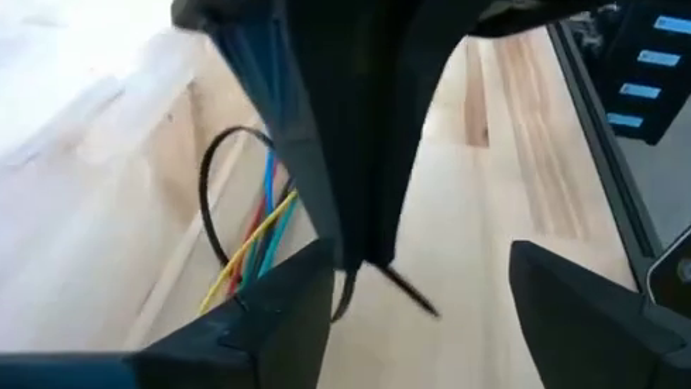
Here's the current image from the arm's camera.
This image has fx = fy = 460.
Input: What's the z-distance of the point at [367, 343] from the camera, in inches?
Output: Around 6.9 in
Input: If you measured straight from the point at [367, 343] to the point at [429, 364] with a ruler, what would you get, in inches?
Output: Around 1.0 in
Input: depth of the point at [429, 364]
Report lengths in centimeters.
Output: Around 16.9 cm
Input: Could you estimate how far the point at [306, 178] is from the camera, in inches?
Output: Around 4.7 in
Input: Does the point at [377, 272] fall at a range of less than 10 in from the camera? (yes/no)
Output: Yes
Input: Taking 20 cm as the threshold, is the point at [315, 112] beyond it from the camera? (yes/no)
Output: No
